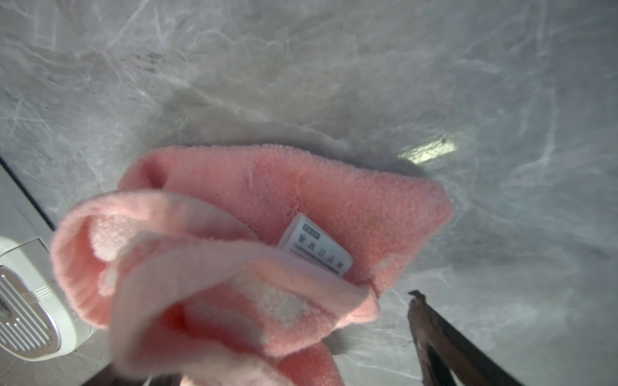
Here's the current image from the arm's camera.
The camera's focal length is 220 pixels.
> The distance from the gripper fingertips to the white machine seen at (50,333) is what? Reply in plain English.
Right now, the white machine seen at (50,333) is 21.2cm from the gripper tips.
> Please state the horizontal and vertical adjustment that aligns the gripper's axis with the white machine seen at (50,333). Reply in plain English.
The sideways and vertical offset from the gripper's axis to the white machine seen at (50,333) is 19.3cm to the left and 7.8cm down.
